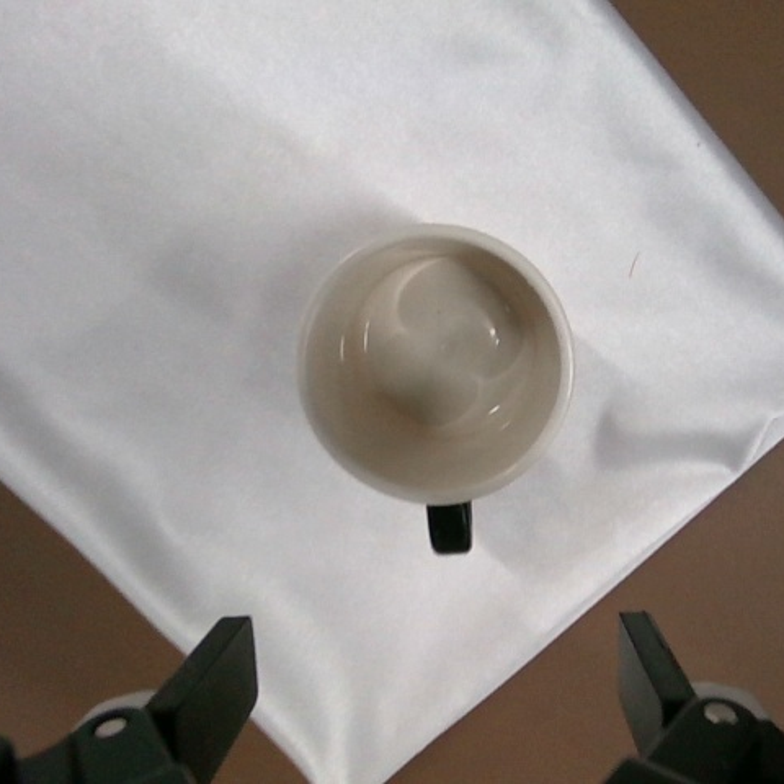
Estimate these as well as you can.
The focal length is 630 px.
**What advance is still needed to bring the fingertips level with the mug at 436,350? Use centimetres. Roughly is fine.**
14 cm from the fingertips.

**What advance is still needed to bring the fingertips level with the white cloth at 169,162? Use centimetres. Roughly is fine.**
13 cm from the fingertips.

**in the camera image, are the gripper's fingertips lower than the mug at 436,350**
Yes.

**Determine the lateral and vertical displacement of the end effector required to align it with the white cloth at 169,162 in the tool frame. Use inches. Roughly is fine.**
You'd move 5 in to the left and 6 in up.

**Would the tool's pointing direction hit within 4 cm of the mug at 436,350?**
no

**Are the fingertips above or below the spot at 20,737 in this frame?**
The fingertips appear above the spot at 20,737 in the frame.

